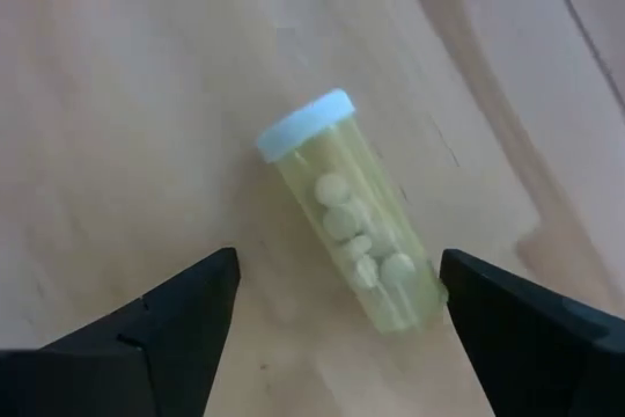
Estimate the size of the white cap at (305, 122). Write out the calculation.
Actual size ~ 2.6 cm
Edge pixels: (259, 151), (348, 97)
Size in the image = sqrt((348 - 259)**2 + (151 - 97)**2) = 104 px
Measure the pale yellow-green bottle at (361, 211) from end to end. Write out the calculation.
Actual size ~ 6.3 cm
Edge pixels: (295, 111), (430, 315)
Size in the image = sqrt((430 - 295)**2 + (315 - 111)**2) = 245 px
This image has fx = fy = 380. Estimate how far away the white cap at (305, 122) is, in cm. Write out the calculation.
Distance = focal length * actual size / size in the image = 380 * 2.6 / 104 = 9.5 cm
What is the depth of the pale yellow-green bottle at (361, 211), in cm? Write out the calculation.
Distance = focal length * actual size / size in the image = 380 * 6.3 / 245 = 9.8 cm
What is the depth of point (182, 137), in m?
0.10
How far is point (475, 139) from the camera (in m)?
0.12
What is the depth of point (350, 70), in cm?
10.9
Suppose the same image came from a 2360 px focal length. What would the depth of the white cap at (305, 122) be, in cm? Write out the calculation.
Distance = focal length * actual size / size in the image = 2360 * 2.6 / 104 = 59.0 cm
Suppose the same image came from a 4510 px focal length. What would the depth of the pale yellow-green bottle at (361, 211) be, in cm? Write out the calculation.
Distance = focal length * actual size / size in the image = 4510 * 6.3 / 245 = 116.0 cm
